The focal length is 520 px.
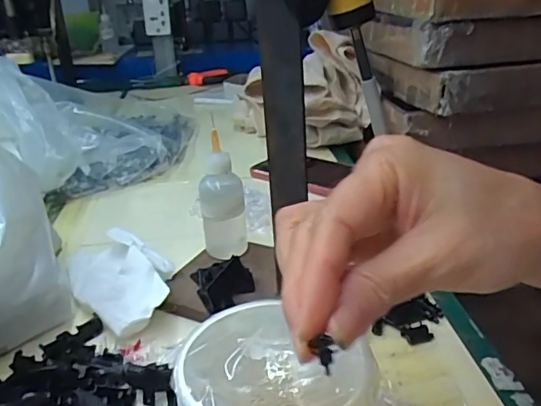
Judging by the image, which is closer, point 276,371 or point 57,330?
point 276,371

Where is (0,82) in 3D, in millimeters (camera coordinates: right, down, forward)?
(-288, -128, 553)

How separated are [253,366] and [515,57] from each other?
1.709 feet

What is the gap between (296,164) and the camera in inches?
12.47

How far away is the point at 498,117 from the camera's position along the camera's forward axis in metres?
0.61

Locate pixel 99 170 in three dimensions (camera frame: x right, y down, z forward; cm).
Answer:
(-19.9, -3.8, 60.2)

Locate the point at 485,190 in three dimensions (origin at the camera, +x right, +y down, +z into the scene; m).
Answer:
(0.081, -0.005, 0.195)

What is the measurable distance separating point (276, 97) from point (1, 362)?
24.7 centimetres

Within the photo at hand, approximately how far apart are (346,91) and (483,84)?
0.20m

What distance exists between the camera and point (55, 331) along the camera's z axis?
362mm

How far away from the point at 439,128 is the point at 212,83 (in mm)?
600

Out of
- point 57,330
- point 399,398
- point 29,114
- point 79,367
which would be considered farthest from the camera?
point 29,114

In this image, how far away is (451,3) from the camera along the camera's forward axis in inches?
21.97

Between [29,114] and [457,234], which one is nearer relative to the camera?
[457,234]

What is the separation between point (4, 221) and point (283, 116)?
175mm

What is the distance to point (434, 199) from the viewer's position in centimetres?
19.4

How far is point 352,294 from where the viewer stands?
7.19 inches

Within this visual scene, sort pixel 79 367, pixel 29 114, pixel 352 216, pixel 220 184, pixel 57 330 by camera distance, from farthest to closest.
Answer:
pixel 29 114
pixel 220 184
pixel 57 330
pixel 79 367
pixel 352 216

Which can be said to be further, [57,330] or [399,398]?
[57,330]

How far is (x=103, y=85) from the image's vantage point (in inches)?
42.51

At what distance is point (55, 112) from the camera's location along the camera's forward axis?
0.61 m

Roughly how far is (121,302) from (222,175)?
11.9 cm

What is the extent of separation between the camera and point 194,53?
1185mm
